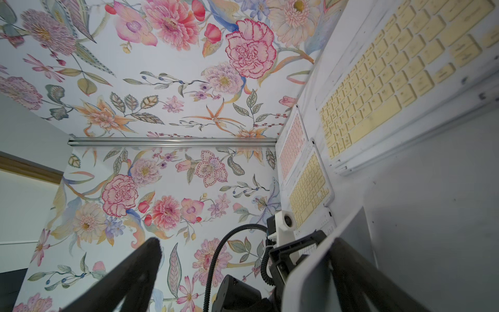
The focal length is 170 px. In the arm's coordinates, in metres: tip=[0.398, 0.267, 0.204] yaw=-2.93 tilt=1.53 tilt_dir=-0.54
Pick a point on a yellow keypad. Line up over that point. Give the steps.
Yellow keypad: pixel (310, 191)
Where the gripper would land: right of the image
Gap right in the image: about -0.316 m
Gap up in the image: about 0.056 m
Image right, in the arm's axes = (cos(yaw), sin(yaw)) = (cos(-2.93), sin(-2.93)) = (-0.978, -0.210)
Image up, in the arm's axes = (-sin(yaw), cos(yaw)) = (0.210, -0.978)
Move = gap right * image right + gap up * image up = -0.316 * (-0.978, -0.210) + 0.056 * (0.210, -0.978) = (0.321, 0.012) m
New position = tip + move = (0.398, 0.267) + (0.321, 0.012) = (0.719, 0.279) m
Length of the move = sqrt(0.321^2 + 0.012^2) = 0.321 m
Lined up already (within 0.02 m)? 0.321 >= 0.02, so no
